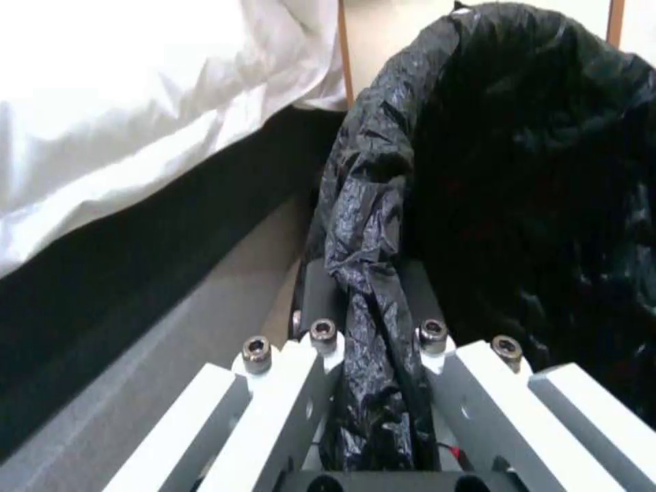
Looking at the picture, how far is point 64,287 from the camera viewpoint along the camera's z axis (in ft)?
0.996

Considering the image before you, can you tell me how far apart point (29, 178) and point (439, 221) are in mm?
286

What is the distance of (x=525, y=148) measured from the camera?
0.181 m

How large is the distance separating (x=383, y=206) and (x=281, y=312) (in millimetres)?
616

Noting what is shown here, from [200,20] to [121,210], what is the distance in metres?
0.167

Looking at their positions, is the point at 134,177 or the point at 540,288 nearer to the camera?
the point at 540,288

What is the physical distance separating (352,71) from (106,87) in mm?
422

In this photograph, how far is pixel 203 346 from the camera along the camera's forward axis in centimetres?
48.2

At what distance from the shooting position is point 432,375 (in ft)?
0.296

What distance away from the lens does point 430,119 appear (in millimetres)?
144

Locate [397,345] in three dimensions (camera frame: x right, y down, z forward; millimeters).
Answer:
(18, 20, 93)

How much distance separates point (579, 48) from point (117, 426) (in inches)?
17.77

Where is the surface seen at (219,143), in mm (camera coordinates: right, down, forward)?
(-136, -97, 406)

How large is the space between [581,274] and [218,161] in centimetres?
40.4

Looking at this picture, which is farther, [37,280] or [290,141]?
[290,141]

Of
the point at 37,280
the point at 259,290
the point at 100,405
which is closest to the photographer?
the point at 37,280

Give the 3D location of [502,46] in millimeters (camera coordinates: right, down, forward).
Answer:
(75, -67, 146)

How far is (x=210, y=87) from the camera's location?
1.217ft

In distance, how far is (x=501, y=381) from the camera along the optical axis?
0.074 m

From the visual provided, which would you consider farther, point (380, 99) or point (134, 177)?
point (134, 177)

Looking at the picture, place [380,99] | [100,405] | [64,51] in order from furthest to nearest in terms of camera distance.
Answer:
[100,405], [64,51], [380,99]

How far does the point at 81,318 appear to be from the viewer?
0.323 m

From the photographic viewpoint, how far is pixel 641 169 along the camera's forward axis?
0.576 ft
